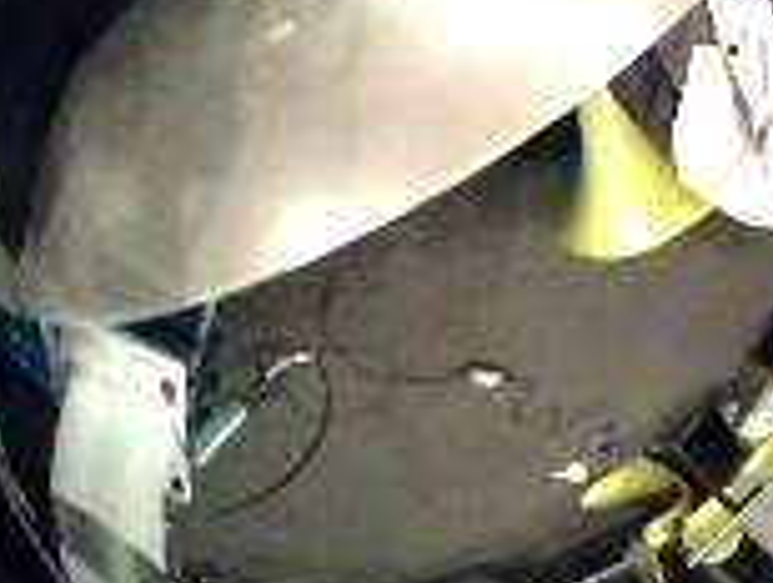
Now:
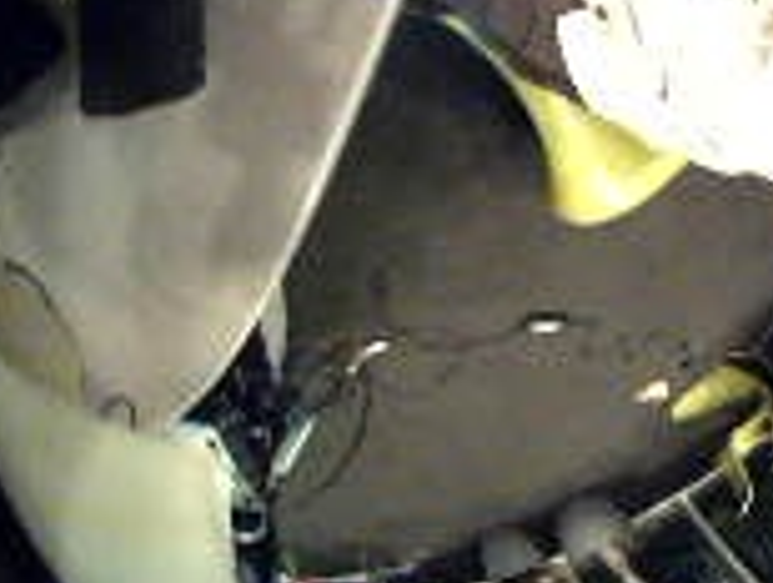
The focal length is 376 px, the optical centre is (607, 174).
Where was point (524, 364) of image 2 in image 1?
[453, 414]
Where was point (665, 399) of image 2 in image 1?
[579, 482]
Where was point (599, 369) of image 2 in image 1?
[526, 435]
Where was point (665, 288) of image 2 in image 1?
[608, 362]
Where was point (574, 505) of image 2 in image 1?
[464, 581]
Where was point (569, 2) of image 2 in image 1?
[708, 37]
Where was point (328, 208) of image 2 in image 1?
hidden
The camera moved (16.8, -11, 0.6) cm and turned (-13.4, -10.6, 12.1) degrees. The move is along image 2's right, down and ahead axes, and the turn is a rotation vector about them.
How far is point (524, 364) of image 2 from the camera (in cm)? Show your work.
Match in image 1: (453, 414)
Lens distortion: too large to triangulate
Depth ~ 135.3 cm
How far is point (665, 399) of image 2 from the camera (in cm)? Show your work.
Match in image 1: (579, 482)
Lens distortion: too large to triangulate
Depth ~ 207.4 cm
